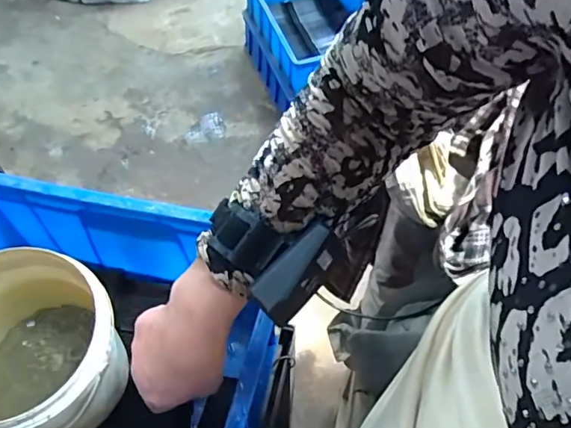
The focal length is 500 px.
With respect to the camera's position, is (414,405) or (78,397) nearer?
(414,405)

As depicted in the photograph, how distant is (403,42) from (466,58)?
3.8cm

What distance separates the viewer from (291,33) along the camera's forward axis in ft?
5.567

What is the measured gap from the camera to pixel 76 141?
64.54 inches

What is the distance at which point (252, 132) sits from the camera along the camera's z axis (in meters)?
1.714

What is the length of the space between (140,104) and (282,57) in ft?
1.783

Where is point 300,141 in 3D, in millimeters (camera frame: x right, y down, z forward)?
(9, -47, 330)

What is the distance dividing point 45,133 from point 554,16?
1748mm

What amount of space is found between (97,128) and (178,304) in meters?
1.484

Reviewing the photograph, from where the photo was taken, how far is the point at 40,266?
1.506ft

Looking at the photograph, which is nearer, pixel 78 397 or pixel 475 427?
pixel 475 427

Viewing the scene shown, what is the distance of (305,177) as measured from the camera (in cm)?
33.2

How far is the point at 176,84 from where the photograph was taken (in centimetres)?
182.5

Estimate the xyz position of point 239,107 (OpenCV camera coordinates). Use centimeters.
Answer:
(-16.4, -37.5, 175.8)

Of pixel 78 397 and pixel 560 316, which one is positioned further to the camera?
pixel 78 397

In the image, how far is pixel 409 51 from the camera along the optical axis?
0.248 metres

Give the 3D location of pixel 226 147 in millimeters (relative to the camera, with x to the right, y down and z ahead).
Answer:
(-198, -221, 1656)

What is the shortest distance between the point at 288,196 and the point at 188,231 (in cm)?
18.6

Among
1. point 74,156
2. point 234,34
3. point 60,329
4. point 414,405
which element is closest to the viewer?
point 414,405

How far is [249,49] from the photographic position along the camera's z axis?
1.947 meters

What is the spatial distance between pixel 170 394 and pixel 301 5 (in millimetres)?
1824

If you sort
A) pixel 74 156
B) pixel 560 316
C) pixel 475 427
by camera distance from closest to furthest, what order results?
pixel 560 316 < pixel 475 427 < pixel 74 156

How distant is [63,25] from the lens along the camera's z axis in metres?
2.045
